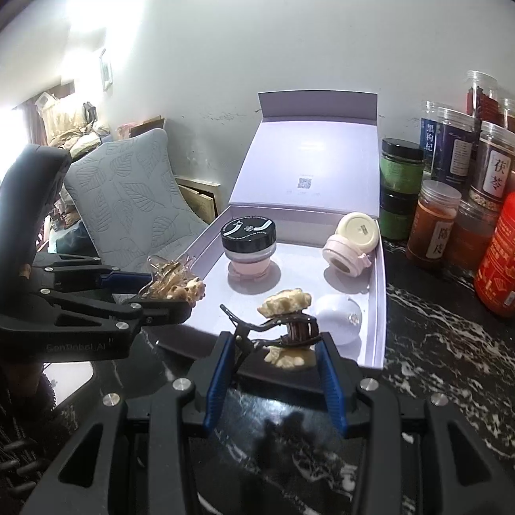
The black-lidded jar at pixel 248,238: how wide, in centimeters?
6.3 centimeters
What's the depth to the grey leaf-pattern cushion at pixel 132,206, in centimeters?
73.7 centimeters
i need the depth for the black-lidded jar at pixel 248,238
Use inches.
10.7 inches
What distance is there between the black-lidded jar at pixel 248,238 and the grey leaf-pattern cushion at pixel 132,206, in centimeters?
69.4 centimeters
